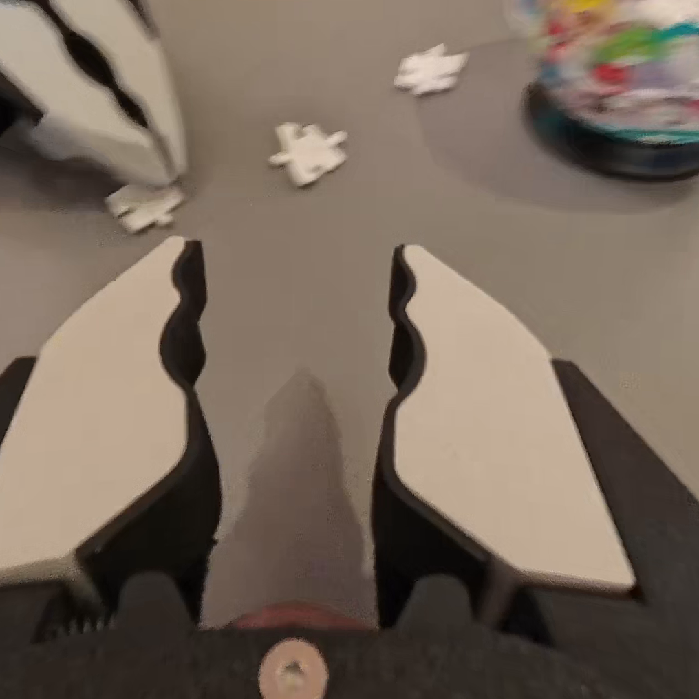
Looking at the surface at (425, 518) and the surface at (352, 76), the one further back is the surface at (352, 76).
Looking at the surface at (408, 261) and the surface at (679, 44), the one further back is the surface at (679, 44).
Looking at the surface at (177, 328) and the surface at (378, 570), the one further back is the surface at (378, 570).
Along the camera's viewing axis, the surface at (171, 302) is 0.10 m out.
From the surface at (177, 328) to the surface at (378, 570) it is 0.11 m.
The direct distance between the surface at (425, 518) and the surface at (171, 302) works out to 0.06 m.
